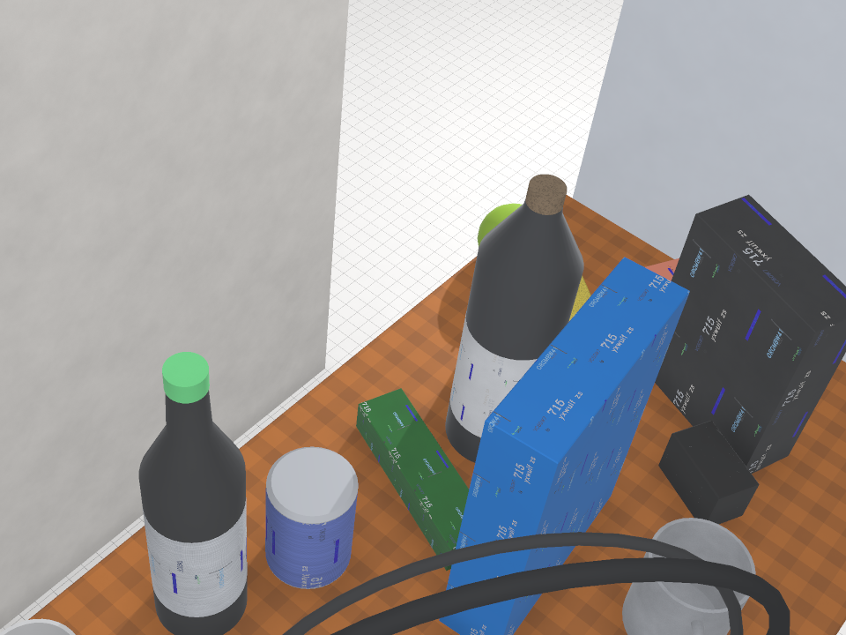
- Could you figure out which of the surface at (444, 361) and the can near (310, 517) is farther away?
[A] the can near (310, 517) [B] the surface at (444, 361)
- B
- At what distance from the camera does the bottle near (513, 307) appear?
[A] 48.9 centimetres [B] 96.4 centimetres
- B
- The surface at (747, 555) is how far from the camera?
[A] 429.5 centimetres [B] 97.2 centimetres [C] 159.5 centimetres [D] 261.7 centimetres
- B
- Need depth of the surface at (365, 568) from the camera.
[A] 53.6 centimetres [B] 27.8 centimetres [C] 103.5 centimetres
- C
